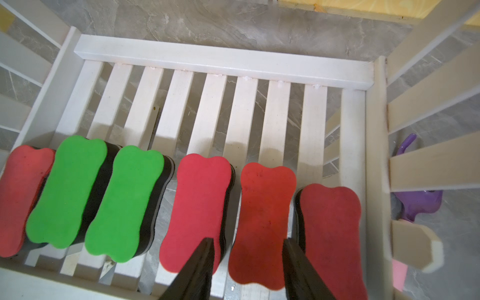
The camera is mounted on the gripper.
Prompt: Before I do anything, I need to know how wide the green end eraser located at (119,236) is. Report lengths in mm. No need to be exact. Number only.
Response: 38

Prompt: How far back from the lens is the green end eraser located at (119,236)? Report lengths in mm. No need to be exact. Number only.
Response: 111

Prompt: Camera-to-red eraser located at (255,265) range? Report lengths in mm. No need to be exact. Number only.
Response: 102

